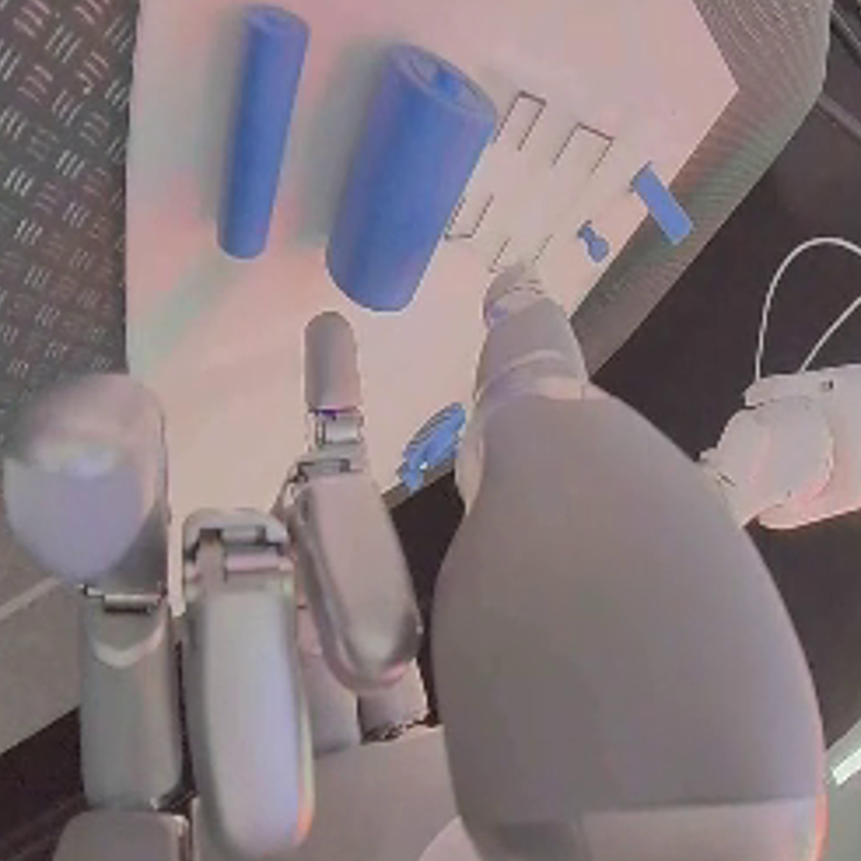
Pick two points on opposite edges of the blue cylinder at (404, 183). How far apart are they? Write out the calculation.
Actual span ≈ 3.1 cm
Endpoints: (353, 159), (458, 209)
Span in pixels = sqrt((458 - 353)^2 + (209 - 159)^2) = 116 px
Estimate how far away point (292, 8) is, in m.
0.087
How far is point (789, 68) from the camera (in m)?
0.309
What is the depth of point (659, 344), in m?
0.791
